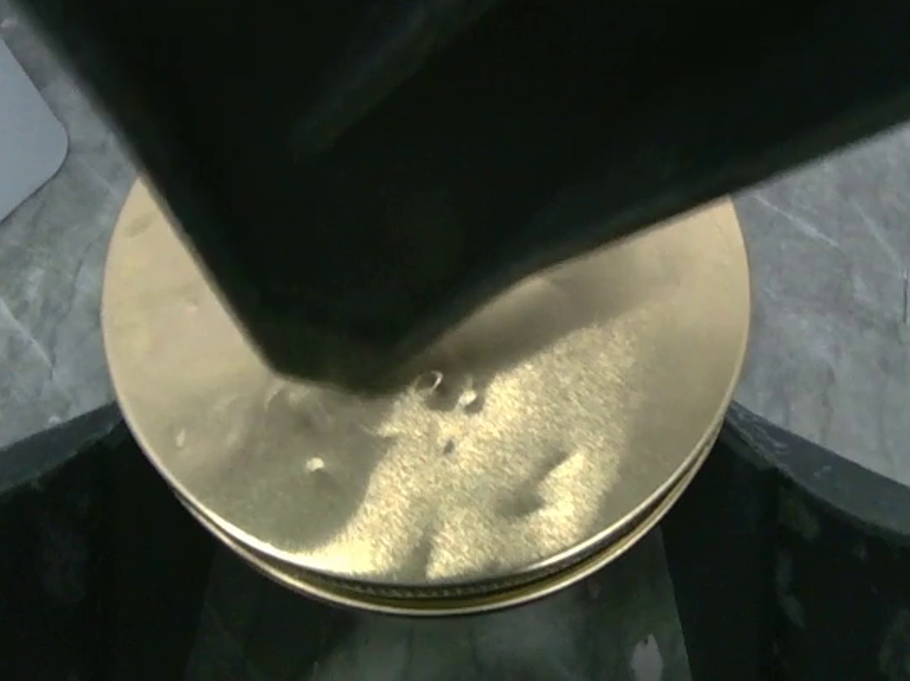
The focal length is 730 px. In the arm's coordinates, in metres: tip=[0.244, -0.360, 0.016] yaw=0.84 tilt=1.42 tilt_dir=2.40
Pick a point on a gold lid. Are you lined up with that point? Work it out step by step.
Gold lid: at (503, 446)
Where the gripper would land if lowered vertically: (446, 380)
Error right in the image ~ 0.007 m
Error up in the image ~ -0.037 m
Image right, in the arm's axes = (cos(yaw), sin(yaw)) = (cos(0.84), sin(0.84)) = (0.667, 0.745)
Image up, in the arm's axes = (-sin(yaw), cos(yaw)) = (-0.745, 0.667)
Move = error right * image right + error up * image up = 0.007 * (0.667, 0.745) + (-0.037) * (-0.745, 0.667) = (0.032, -0.019) m
Target = tip + move = (0.244, -0.360) + (0.032, -0.019) = (0.276, -0.379) m
Distance to move = sqrt(0.032**2 + (-0.019)**2) = 0.037 m
Lined up (within 0.02 m)? 0.037 >= 0.02, so no
